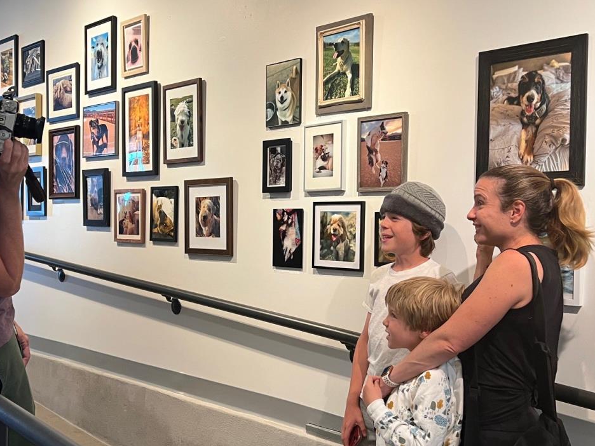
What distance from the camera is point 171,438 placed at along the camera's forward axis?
3.49 metres

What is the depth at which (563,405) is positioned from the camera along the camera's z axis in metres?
2.10

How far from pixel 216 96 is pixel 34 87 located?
1987 mm

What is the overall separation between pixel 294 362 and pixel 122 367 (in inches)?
56.9

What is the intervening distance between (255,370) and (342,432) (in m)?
0.78

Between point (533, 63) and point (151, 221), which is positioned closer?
point (533, 63)

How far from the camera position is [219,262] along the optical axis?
3328 mm

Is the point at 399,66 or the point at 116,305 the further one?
the point at 116,305

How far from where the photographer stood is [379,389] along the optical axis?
1993 millimetres

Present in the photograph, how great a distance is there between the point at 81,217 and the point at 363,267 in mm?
2342

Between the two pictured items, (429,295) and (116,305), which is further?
(116,305)

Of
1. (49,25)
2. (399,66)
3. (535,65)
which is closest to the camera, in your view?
(535,65)

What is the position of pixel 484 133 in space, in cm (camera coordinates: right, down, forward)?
(63, -30, 226)

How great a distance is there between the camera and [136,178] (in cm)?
384

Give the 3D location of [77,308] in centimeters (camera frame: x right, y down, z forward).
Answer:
(-142, 55, 433)

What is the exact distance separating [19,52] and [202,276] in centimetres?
252

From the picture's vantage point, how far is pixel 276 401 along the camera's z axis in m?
3.05

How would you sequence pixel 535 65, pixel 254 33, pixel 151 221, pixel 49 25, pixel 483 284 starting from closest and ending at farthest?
1. pixel 483 284
2. pixel 535 65
3. pixel 254 33
4. pixel 151 221
5. pixel 49 25

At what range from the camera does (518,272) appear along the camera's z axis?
68.7 inches

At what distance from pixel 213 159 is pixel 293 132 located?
58cm

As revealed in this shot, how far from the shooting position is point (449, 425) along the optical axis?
1838 millimetres

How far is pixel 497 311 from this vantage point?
1737mm

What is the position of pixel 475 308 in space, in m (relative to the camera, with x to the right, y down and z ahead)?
(0.47, 0.22, 1.76)
